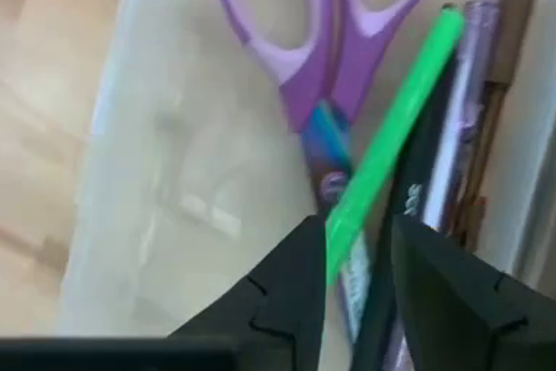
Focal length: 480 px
The hand-frame displacement from the fingertips to the green pen at (402, 111) is 1.7 centimetres to the right, 1.5 centimetres up and 6.0 centimetres forward.
Measured sideways from the fingers, the position of the dark pen at (416, 167) is 2.2 centimetres to the right.
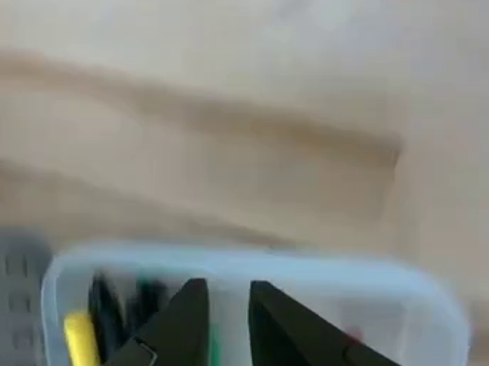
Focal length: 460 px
The hand-frame displacement from the fingertips to the yellow pencil at (79, 343) is 4.7 centimetres to the left, 3.9 centimetres down and 3.8 centimetres forward.
